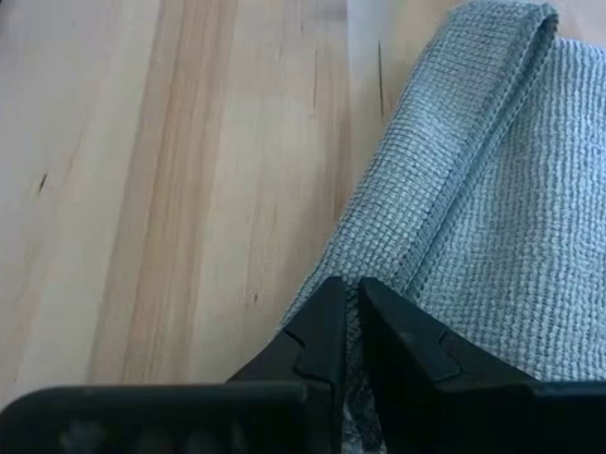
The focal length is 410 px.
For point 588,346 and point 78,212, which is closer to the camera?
point 588,346

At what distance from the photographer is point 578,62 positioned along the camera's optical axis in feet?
0.414

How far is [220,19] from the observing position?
160 mm

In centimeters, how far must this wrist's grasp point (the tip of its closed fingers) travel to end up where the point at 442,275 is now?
2.4

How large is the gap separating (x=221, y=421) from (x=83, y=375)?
9.2cm

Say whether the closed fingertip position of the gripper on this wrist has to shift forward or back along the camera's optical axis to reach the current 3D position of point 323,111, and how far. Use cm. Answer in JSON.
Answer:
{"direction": "forward", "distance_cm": 3.2}

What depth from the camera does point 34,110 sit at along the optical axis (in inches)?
5.73

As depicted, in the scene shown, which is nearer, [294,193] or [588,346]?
[588,346]

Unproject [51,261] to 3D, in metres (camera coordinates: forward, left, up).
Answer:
(0.122, 0.073, -0.010)

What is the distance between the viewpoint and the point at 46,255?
0.404ft

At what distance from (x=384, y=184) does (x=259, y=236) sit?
0.039 metres

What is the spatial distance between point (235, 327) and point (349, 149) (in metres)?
0.066

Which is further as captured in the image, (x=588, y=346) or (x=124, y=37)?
(x=124, y=37)

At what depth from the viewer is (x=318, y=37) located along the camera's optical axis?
155mm

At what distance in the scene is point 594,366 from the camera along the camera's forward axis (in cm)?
9.5

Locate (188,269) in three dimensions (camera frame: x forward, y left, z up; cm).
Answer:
(12.0, 3.3, -1.2)

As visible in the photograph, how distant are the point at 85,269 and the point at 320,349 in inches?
3.36

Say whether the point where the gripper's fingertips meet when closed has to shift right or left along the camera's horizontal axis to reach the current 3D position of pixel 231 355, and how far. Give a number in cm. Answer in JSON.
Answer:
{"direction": "left", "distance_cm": 3.4}

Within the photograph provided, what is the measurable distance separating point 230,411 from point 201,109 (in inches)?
4.93

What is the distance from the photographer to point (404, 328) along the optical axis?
0.250 ft

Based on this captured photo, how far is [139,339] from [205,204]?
43 millimetres

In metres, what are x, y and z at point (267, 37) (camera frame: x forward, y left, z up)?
(0.156, 0.013, 0.072)

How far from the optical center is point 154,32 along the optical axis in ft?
0.522

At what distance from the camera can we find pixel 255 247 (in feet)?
0.398

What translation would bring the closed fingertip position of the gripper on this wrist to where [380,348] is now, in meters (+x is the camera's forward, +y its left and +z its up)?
(-0.021, -0.001, -0.007)
